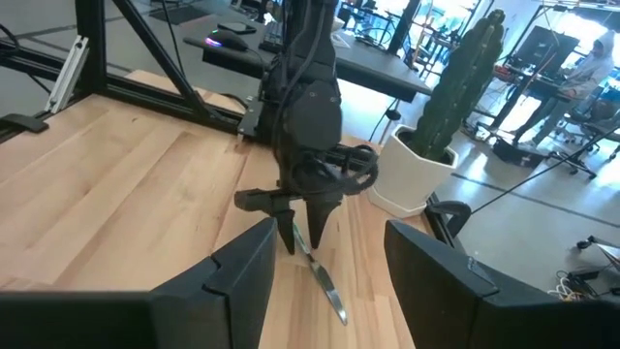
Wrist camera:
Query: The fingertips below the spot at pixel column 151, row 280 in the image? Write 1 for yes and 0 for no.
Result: 0
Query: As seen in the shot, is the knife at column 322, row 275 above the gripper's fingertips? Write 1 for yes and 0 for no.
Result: 0
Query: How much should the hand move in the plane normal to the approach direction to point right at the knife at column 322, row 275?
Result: right: 0.9 cm / down: 22.7 cm
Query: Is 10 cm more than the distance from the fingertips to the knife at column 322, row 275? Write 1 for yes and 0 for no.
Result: 0
